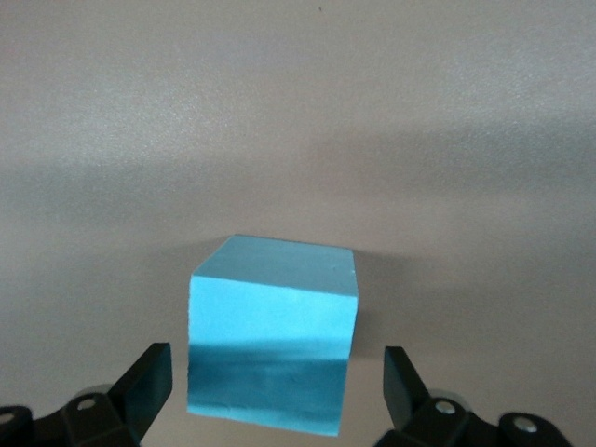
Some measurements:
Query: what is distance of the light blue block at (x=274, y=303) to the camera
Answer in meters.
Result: 0.128
